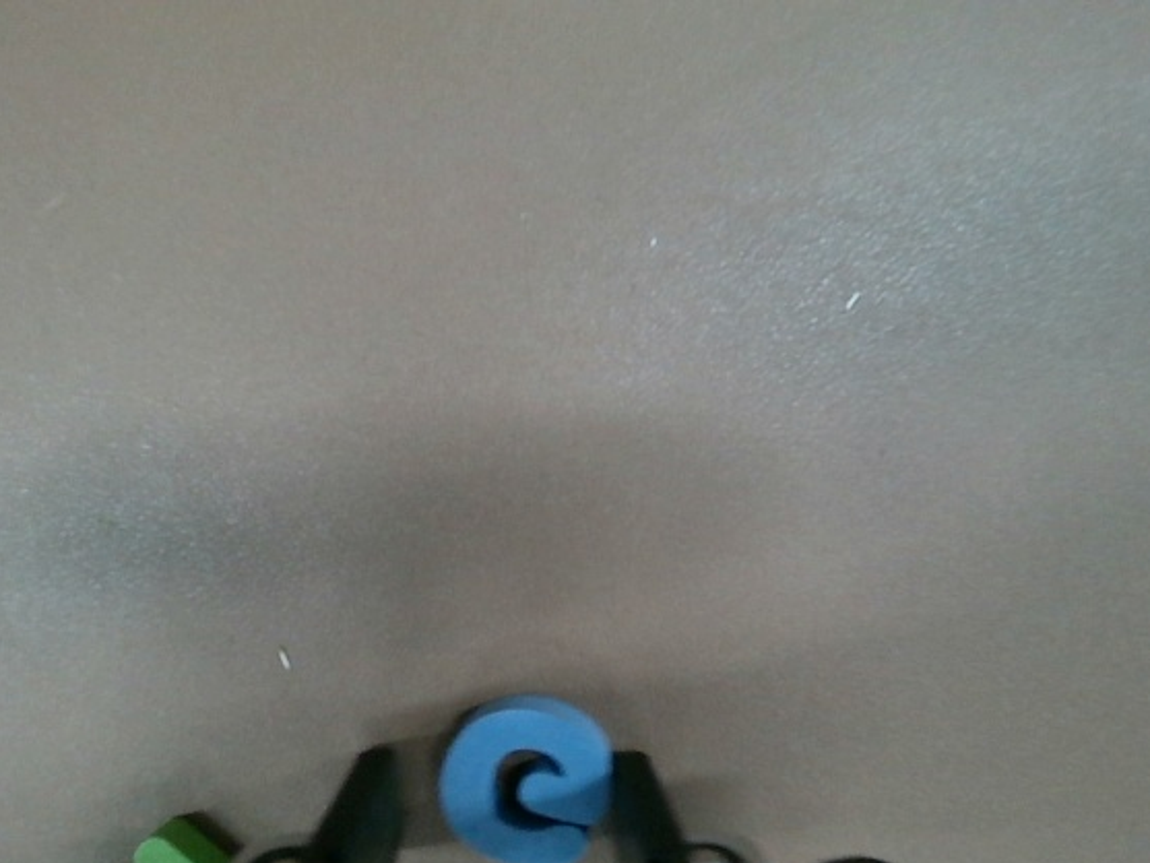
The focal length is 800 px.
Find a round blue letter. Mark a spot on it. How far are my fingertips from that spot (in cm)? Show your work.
Where the fingertips would meet: pixel (505, 789), depth: about 16.4 cm
Round blue letter: pixel (523, 781), depth: about 14.8 cm
Ahead = object depth - fingertip depth = 14.8 - 16.4 = -1.6 cm
Right of the fingertips: about 0.4 cm
Down from the fingertips: about -0.7 cm
Total distance = sqrt(ahead^2 + right^2 + down^2) = sqrt((-1.6)^2 + 0.4^2 + (-0.7)^2) = 1.8 cm
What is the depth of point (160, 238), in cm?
14.5
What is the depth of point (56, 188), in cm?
14.5
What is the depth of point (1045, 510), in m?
0.144
